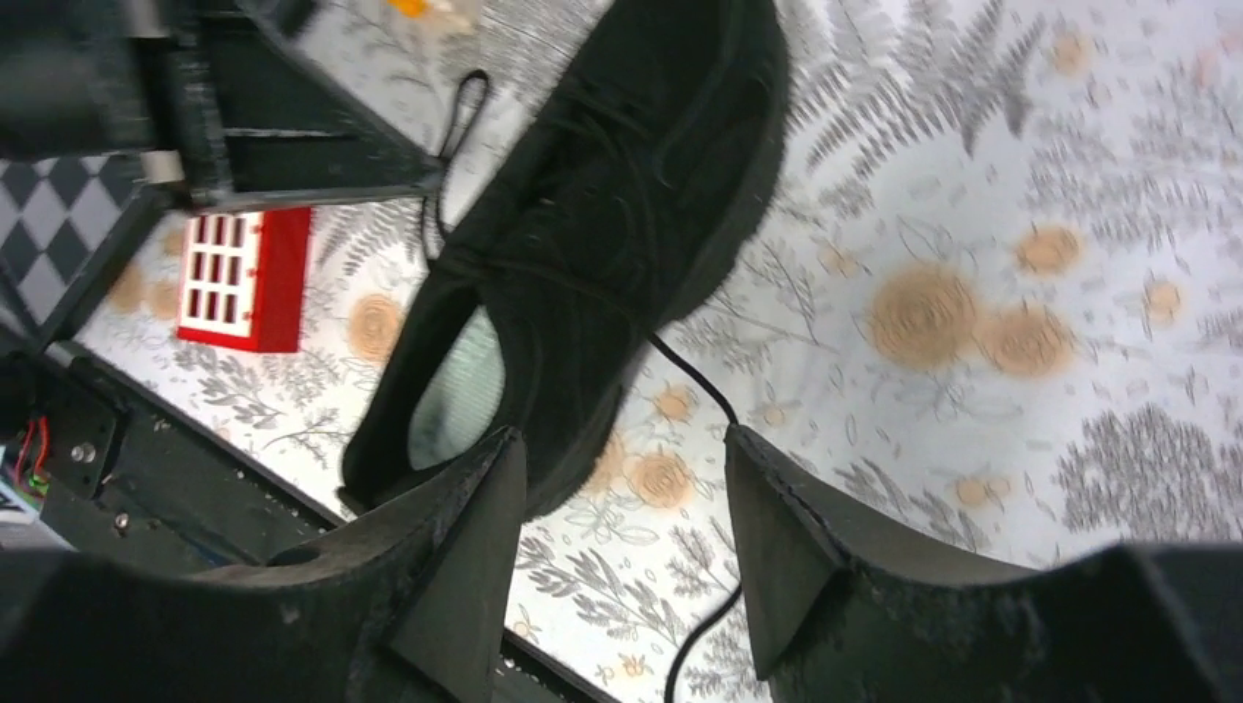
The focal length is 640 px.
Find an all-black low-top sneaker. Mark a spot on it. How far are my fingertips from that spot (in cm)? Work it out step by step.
Where the fingertips would meet: pixel (624, 437), depth ≈ 14.9 cm
All-black low-top sneaker: pixel (592, 242), depth ≈ 23.9 cm
Forward = object depth − fingertip depth = 23.9 − 14.9 = 9.0 cm
Right of the fingertips ≈ -1.2 cm
Down from the fingertips ≈ -6.2 cm
Distance = √(forward² + right² + down²) = √(9.0² + (-1.2)² + (-6.2)²) = 11.0 cm
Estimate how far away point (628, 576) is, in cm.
32.2
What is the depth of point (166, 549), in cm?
41.9
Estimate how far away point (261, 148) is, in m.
0.225
